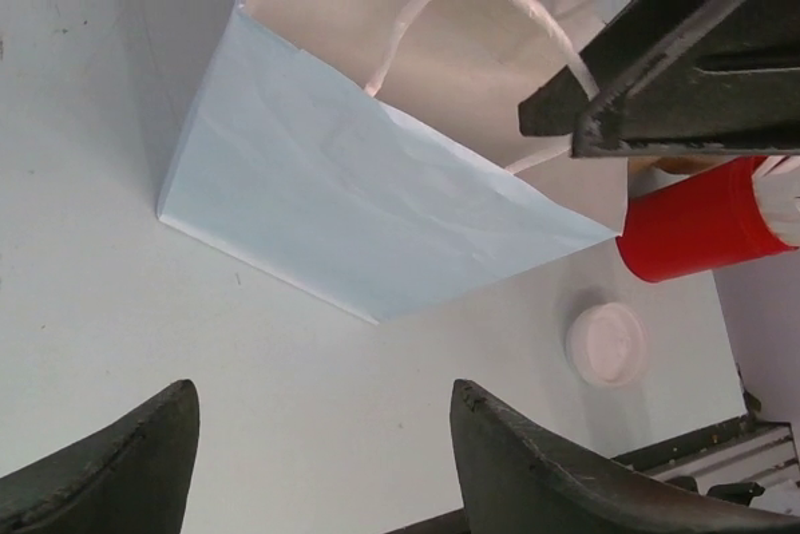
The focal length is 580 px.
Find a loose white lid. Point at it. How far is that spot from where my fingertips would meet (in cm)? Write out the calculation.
Where the fingertips would meet: pixel (323, 392), depth ≈ 14.9 cm
Loose white lid: pixel (605, 344), depth ≈ 61.0 cm
Ahead = object depth - fingertip depth = 61.0 - 14.9 = 46.1 cm
Right of the fingertips ≈ 29.5 cm
Down from the fingertips ≈ 0.5 cm
Distance = √(ahead² + right² + down²) = √(46.1² + 29.5² + 0.5²) = 54.7 cm
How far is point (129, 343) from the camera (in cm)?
44.0
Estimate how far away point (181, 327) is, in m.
0.46
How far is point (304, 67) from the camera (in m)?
0.24
